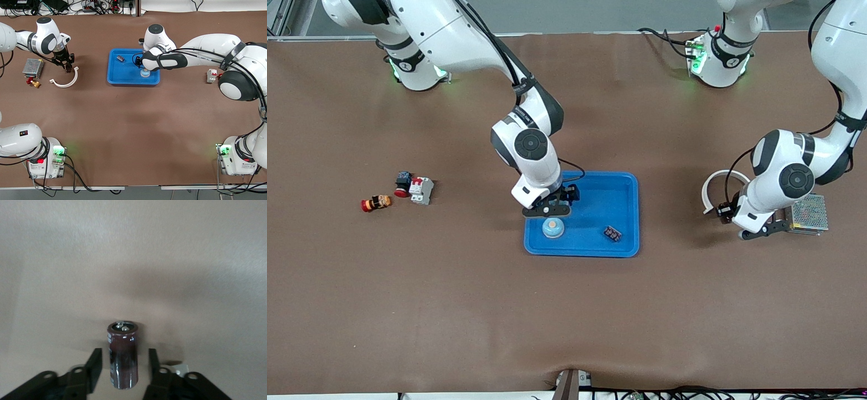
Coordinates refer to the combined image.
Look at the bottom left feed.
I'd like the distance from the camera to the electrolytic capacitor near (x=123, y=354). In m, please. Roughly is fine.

approx. 0.15 metres

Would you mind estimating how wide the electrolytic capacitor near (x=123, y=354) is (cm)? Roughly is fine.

approx. 3 centimetres

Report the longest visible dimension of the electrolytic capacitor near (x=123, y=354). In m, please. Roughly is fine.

approx. 0.07 metres

